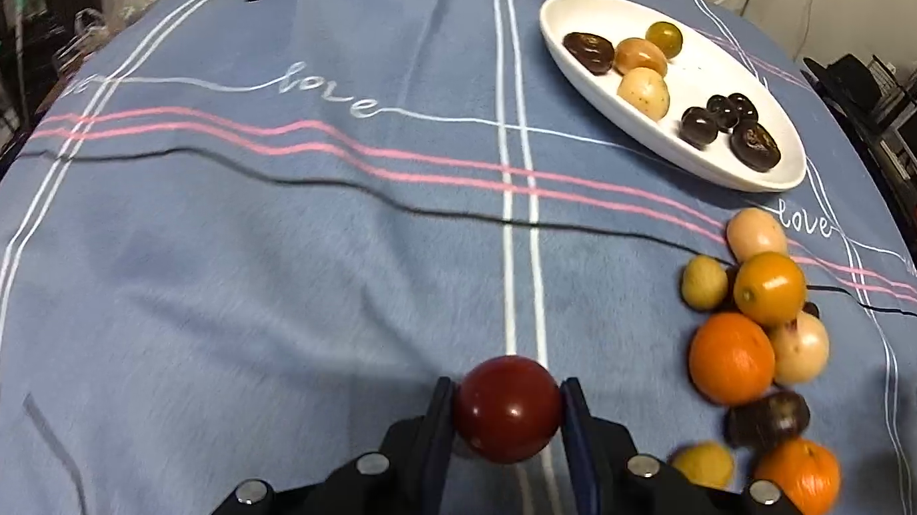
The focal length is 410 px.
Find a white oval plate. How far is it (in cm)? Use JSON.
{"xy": [701, 68], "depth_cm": 35.1}
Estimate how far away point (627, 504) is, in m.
0.07
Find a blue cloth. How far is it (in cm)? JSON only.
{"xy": [305, 260], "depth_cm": 15.8}
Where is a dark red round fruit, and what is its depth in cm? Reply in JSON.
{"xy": [507, 419], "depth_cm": 10.4}
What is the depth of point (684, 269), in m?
0.21
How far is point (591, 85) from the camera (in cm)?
22.4
